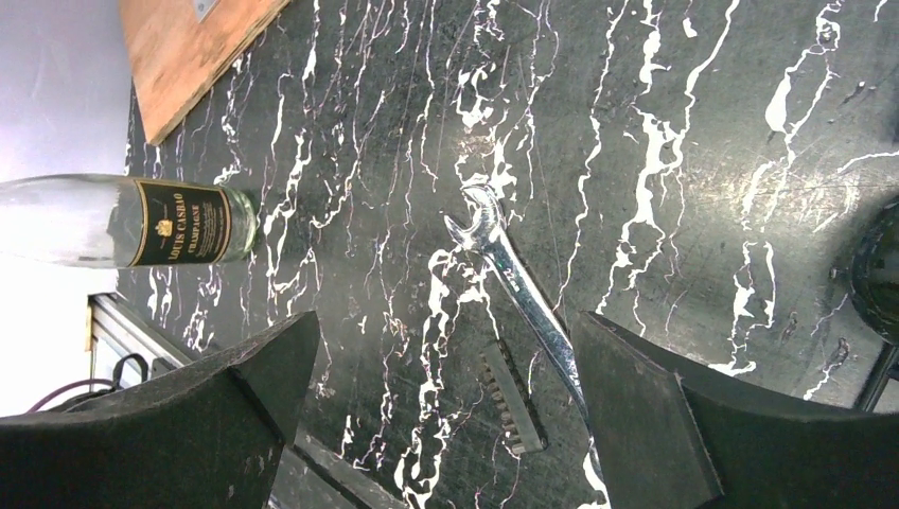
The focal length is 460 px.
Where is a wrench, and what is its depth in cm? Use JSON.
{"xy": [481, 238], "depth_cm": 32.1}
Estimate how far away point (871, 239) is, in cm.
17.7
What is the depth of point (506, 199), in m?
0.32
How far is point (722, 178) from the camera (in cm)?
24.5
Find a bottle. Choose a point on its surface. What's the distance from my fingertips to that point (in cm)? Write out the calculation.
Where the fingertips would meet: at (425, 313), depth ≈ 14.9 cm
Bottle: at (101, 222), depth ≈ 36.9 cm
Forward = object depth − fingertip depth = 36.9 − 14.9 = 22.0 cm
Right of the fingertips ≈ -27.5 cm
Down from the fingertips ≈ -4.8 cm
Distance = √(forward² + right² + down²) = √(22.0² + (-27.5)² + (-4.8)²) = 35.5 cm
